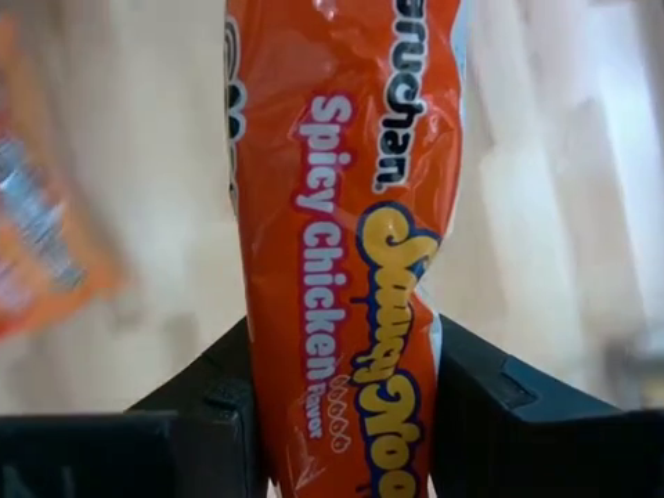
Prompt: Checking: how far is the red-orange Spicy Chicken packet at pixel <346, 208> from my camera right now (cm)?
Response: 6.0

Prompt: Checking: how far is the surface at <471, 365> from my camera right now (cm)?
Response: 7.2

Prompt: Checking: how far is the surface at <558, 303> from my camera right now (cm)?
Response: 28.3

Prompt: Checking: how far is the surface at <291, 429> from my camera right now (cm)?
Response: 6.6

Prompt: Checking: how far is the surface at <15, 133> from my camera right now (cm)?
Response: 22.2

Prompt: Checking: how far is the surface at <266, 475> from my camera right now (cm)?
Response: 7.8

